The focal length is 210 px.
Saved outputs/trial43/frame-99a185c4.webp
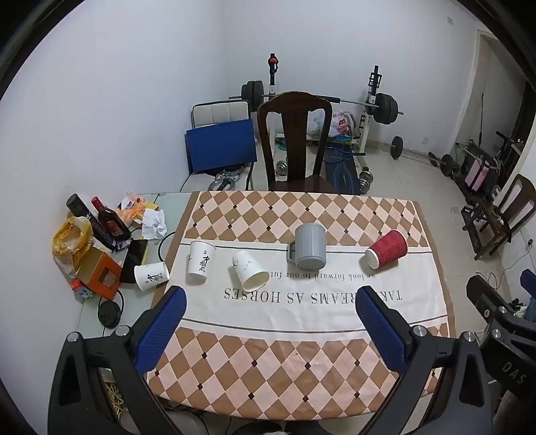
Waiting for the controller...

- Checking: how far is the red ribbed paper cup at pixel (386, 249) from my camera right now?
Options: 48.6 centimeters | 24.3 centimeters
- 48.6 centimeters
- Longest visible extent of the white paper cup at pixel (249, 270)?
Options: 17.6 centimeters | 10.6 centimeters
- 10.6 centimeters
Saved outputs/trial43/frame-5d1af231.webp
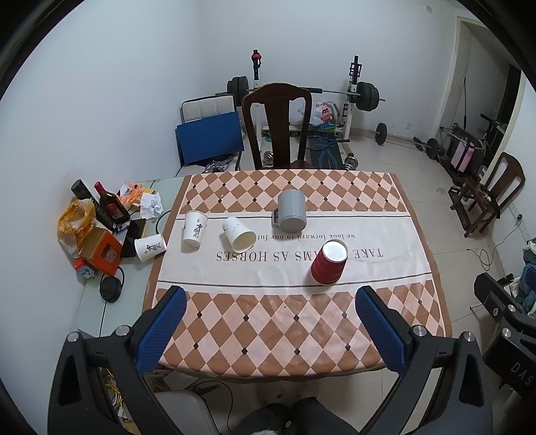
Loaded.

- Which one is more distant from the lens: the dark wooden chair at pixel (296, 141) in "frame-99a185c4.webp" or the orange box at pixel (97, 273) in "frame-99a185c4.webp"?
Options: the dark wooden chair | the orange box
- the dark wooden chair
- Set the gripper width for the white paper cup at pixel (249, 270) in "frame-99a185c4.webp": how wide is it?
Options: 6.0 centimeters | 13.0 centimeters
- 6.0 centimeters
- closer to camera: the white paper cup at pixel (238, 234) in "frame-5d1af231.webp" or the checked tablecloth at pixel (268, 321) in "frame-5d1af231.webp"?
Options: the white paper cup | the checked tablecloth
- the checked tablecloth
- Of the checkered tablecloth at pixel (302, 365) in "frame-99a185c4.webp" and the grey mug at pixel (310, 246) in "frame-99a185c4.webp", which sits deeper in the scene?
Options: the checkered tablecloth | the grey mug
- the grey mug
